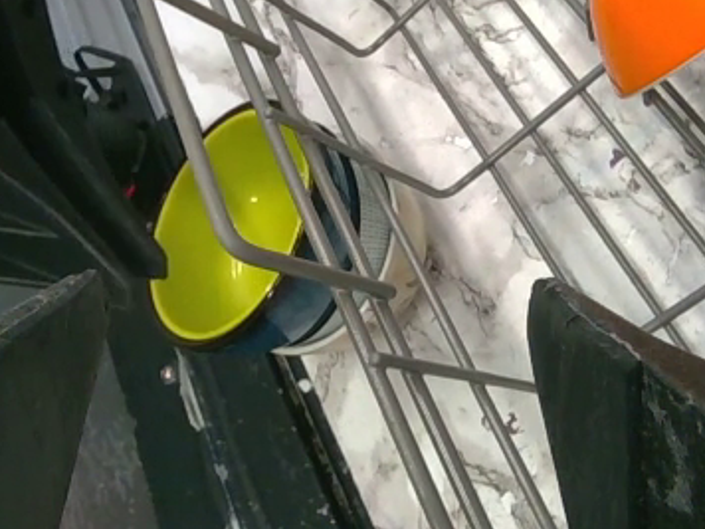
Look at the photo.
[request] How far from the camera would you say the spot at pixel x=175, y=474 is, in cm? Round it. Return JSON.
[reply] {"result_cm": 50}
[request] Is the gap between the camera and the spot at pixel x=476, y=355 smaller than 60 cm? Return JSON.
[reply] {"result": true}
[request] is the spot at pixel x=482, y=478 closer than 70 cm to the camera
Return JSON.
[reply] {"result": true}
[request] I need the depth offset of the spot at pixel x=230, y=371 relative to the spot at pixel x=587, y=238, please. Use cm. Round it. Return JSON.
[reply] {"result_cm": 13}
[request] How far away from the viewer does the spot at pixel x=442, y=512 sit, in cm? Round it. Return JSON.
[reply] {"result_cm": 21}
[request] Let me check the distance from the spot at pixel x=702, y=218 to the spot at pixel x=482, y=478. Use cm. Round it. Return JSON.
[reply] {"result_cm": 16}
